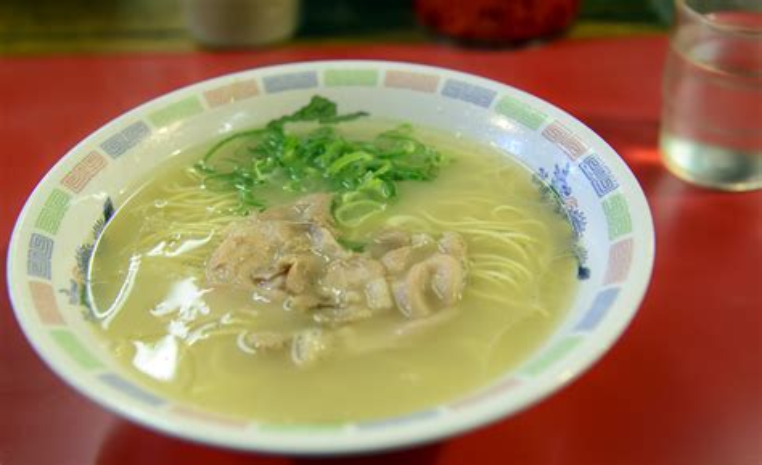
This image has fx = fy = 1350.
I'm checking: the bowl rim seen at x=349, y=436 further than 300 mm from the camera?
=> yes
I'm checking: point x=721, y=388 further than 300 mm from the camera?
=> yes
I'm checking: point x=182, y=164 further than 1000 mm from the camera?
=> no
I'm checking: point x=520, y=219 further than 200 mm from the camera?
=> yes
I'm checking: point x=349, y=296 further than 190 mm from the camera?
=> yes
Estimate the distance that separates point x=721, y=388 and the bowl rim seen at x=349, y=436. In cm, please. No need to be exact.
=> 16 cm
